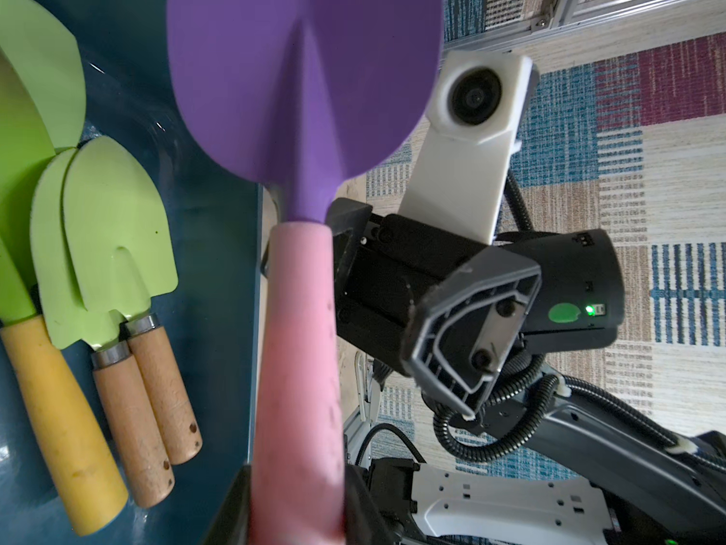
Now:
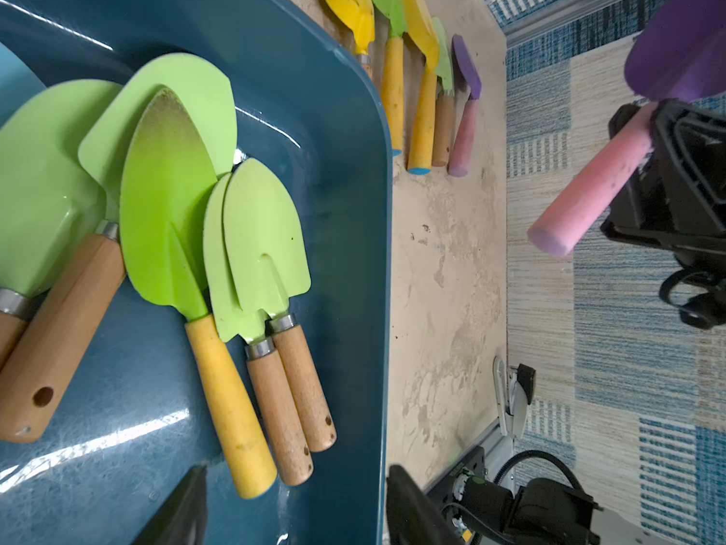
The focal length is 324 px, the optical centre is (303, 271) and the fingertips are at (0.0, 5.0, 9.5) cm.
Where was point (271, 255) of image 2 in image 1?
[128, 248]
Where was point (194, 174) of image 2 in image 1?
[19, 141]
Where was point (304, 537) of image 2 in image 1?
out of view
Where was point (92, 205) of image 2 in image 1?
out of view
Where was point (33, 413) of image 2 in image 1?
out of view
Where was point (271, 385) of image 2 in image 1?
[124, 396]
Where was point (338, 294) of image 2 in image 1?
[207, 293]
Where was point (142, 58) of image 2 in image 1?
out of view
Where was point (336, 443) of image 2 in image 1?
[202, 451]
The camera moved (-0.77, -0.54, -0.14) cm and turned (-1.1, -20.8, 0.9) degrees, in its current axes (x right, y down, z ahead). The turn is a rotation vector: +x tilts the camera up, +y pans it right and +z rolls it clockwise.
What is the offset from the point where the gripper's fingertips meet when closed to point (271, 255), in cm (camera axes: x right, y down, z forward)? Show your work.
Same point in image 1: (128, 248)
Lens distortion: small
With the camera's turn undone = (128, 248) rotated by (1.1, 20.8, -0.9) degrees = (259, 246)
Disparity in x = 259 - 271 = -12 px
Pixels from centre = 259 - 303 = -44 px
Depth = (focal length × move right - pixels from centre × move ahead) / disparity = (324 × (-0.77) - (-44) × (-0.14)) / (-12) = (-249.48 - 6.16) / (-12) = -255.64 / (-12) = 21.3 cm
Right of the camera = (x - centre x) × depth / focal length = (271 - 303) × 21.3 / 324 = -2.1 cm
Down from the camera = (y - centre y) × depth / focal length = (255 - 271) × 21.3 / 324 = -1.1 cm
Offset = (right, down, depth) - fingertips = (-2.1, -1.1, 21.3) - (0.0, 5.0, 9.5) = (-2.1, -6.1, 11.8) cm
Between the fingers? no
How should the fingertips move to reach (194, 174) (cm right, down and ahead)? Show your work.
Same point in image 1: (19, 141)
Lens distortion: small, but non-square pixels can throw off triangulation
Estimated depth ≈ 17.2 cm
Right of the camera ≈ -5.7 cm
Down from the camera ≈ -4.8 cm
Offset = (right, down, depth) - fingertips = (-5.7, -4.8, 17.2) - (0.0, 5.0, 9.5) = (-5.7, -9.8, 7.7) cm
Between the fingers? no
